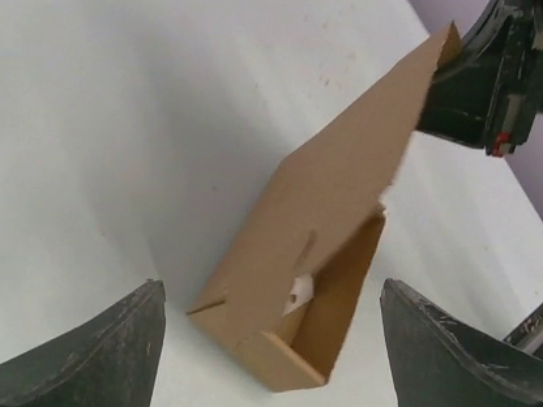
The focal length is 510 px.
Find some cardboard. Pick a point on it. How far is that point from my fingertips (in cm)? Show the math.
Where the fingertips would meet: pixel (270, 277), depth ≈ 14.9 cm
Cardboard: pixel (315, 222), depth ≈ 28.0 cm
Ahead = object depth - fingertip depth = 28.0 - 14.9 = 13.1 cm
Right of the fingertips ≈ 2.3 cm
Down from the fingertips ≈ -1.5 cm
Total distance = √(ahead² + right² + down²) = √(13.1² + 2.3² + (-1.5)²) = 13.4 cm
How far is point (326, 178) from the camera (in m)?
0.317
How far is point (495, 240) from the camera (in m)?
0.639
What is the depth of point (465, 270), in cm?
57.4
